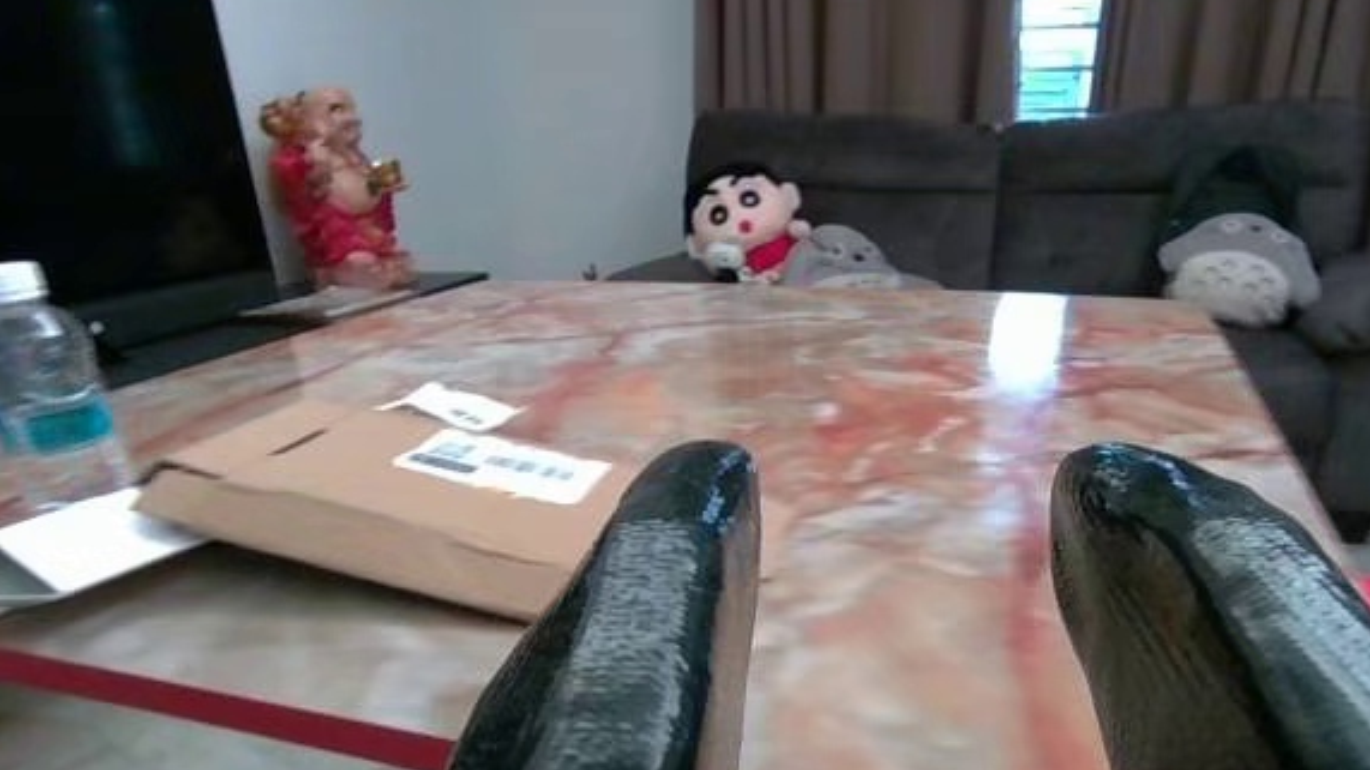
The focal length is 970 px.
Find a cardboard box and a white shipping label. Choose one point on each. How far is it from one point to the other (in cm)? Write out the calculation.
Cardboard box: at (325, 485), depth ≈ 43.4 cm
White shipping label: at (481, 461), depth ≈ 48.5 cm
Offset in the image plane ≈ 5.7 cm
Depth offset = 48.5 - 43.4 = 5.1 cm
Straight-line distance = √(offset in the image plane² + depth offset²) = √(5.7² + 5.1²) = 7.6 cm
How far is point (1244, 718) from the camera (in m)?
0.061
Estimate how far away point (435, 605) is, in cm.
40.9
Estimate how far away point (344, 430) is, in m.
0.497
